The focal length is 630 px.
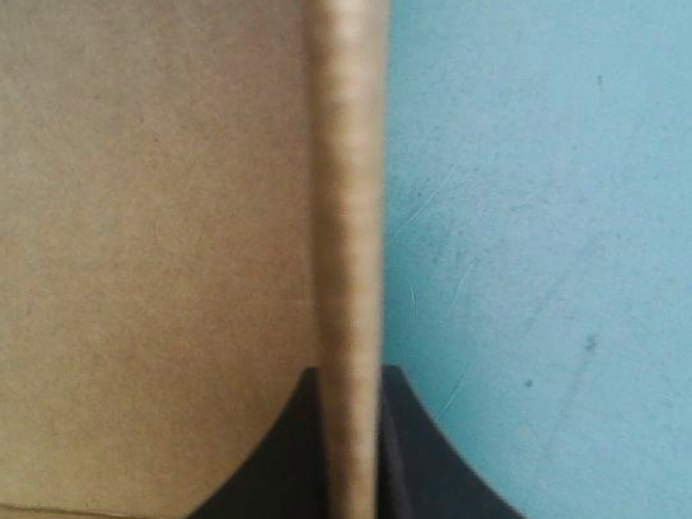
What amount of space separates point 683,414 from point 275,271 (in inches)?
9.97

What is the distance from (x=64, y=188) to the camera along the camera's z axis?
0.17 meters

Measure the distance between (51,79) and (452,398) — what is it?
0.25 m

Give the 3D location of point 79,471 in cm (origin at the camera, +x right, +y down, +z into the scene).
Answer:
(-8.0, 6.3, 19.0)

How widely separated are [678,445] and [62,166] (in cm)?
30.9

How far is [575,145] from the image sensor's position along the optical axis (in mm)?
350

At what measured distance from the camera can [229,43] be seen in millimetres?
161

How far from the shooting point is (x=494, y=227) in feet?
1.14

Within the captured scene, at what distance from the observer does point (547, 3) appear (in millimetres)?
365

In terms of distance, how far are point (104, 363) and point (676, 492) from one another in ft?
0.93

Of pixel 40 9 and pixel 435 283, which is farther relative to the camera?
pixel 435 283

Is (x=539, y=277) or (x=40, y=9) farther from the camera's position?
(x=539, y=277)

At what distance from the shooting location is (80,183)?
0.17m

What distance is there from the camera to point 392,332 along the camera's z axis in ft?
1.13

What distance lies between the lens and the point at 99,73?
0.17 m

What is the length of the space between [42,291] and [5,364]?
0.03 metres

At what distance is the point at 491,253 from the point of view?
346 millimetres

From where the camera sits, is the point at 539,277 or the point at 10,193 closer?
the point at 10,193

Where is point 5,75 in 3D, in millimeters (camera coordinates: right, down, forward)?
(-90, -49, 167)

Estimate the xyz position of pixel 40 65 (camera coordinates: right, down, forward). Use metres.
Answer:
(-0.080, -0.051, 0.166)

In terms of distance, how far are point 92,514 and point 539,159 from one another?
27.7 centimetres
